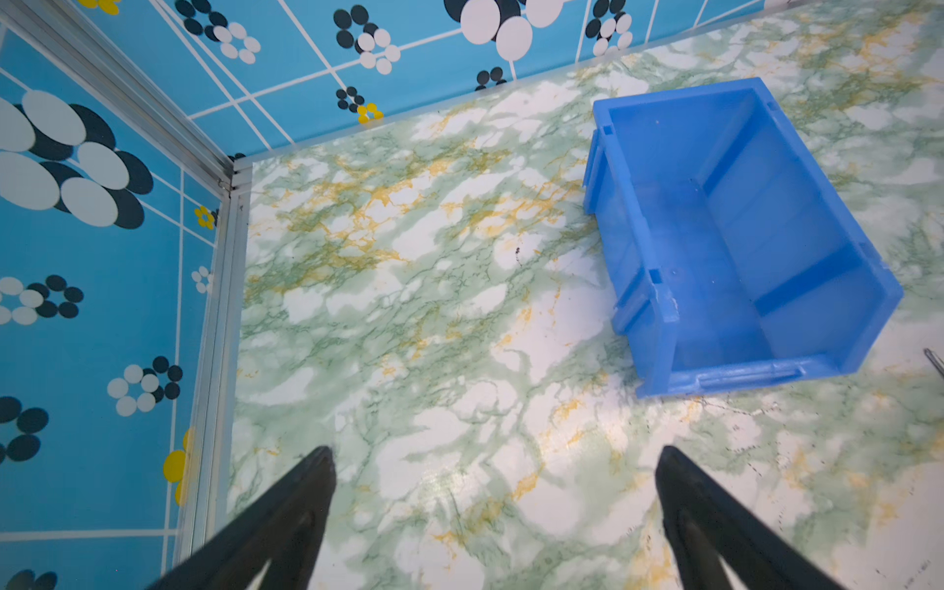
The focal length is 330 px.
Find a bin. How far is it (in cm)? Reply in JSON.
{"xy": [758, 289], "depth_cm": 31.5}
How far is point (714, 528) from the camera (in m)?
0.070
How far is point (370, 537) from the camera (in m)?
0.277
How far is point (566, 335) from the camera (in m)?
0.331
